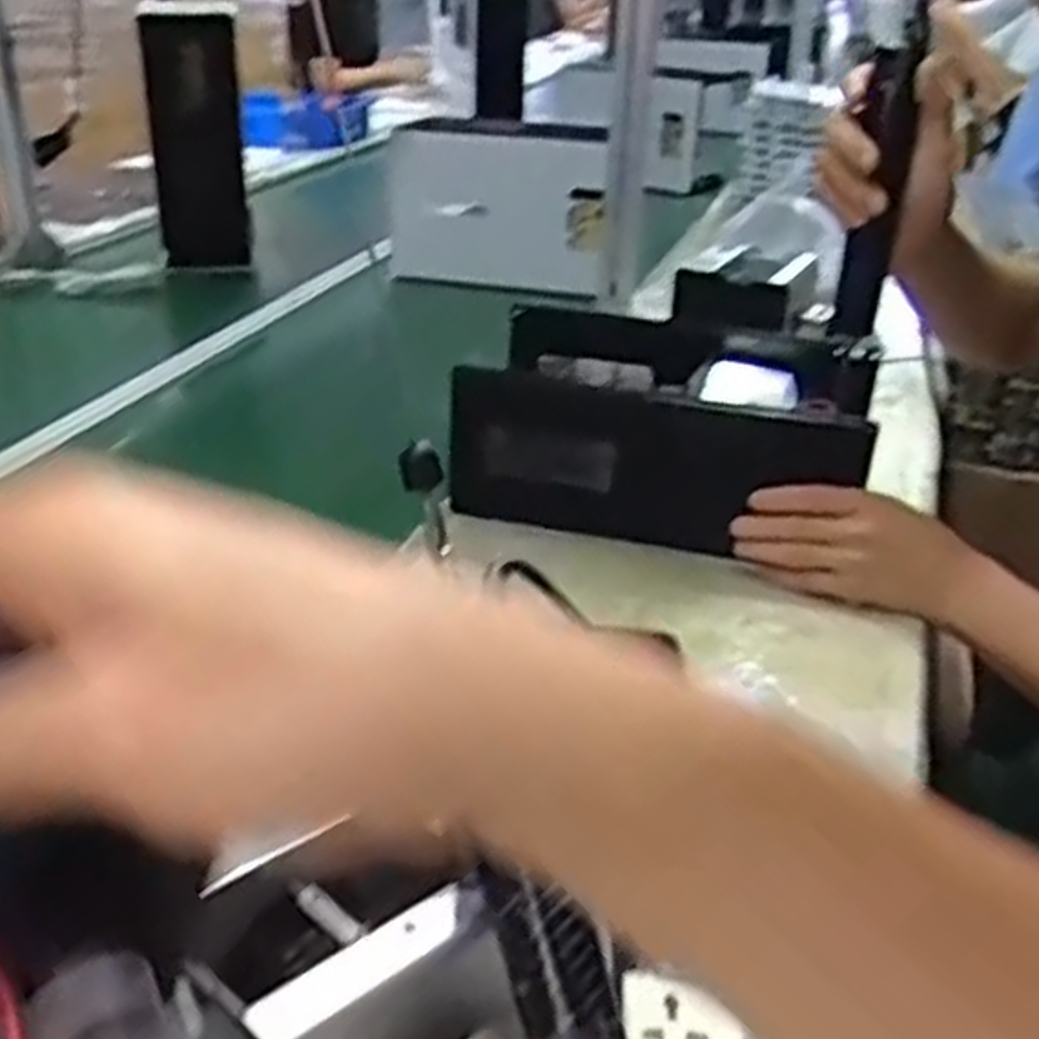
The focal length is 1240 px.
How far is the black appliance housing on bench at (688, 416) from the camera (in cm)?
108.7
